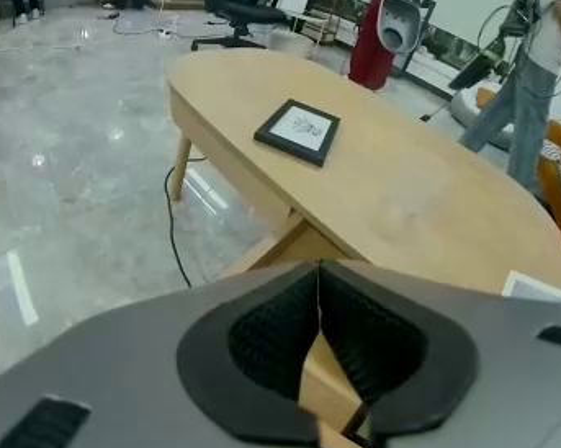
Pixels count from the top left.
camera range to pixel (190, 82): 418 millimeters.
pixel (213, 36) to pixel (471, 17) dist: 2977 millimeters.
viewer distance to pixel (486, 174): 447 millimeters.
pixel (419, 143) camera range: 464 millimeters.
